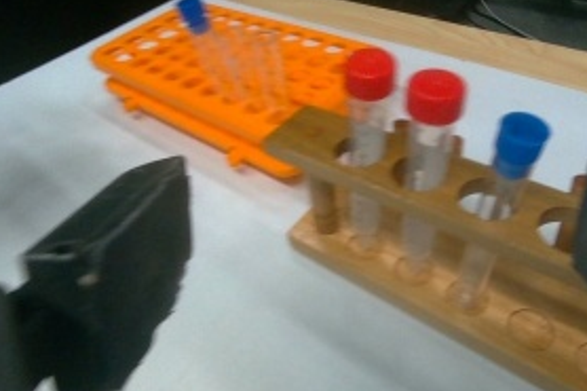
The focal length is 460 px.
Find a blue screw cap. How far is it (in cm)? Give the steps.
Pixel: (524, 136)
Edge pixels: (502, 173), (532, 115)
Size in pixels = √((532 − 502)² + (173 − 115)²) = 65 px
Physical size ≈ 2.2 cm
Distance from the camera = focal length × physical size ÷ size in pixels = 460 × 2.2 ÷ 65 = 15.6 cm
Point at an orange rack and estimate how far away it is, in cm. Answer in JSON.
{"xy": [157, 70], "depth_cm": 37.5}
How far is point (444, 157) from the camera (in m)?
0.174
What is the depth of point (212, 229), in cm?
29.6
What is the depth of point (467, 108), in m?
0.358
